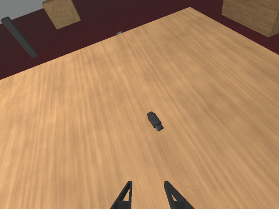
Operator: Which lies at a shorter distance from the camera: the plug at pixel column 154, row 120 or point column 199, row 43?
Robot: The plug at pixel column 154, row 120
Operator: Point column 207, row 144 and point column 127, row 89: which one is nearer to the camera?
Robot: Point column 207, row 144
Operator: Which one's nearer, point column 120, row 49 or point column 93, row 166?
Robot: Point column 93, row 166
